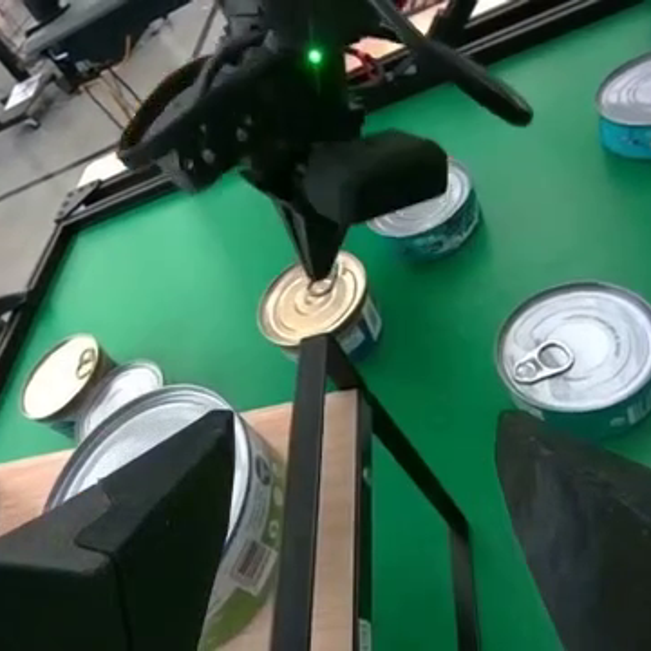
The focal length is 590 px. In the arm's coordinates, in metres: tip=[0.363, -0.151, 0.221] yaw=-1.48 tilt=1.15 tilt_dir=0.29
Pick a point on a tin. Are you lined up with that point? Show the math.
Tin: at (114, 445)
Going straight down, the gripper lands: below the image
Gap right in the image ≈ -0.110 m
Gap up in the image ≈ 0.052 m
Image right, in the arm's axes = (cos(yaw), sin(yaw)) = (cos(-1.48), sin(-1.48)) = (0.091, -0.996)
Image up, in the arm's axes = (-sin(yaw), cos(yaw)) = (0.996, 0.091)
Move = gap right · image right + gap up · image up = -0.110 · (0.091, -0.996) + 0.052 · (0.996, 0.091) = (0.042, 0.114) m
Target = tip + move = (0.363, -0.151) + (0.042, 0.114) = (0.405, -0.037) m
Distance to move = √(0.042² + 0.114²) = 0.121 m
Lined up (within 0.02 m)? 0.121 ≥ 0.02, so no
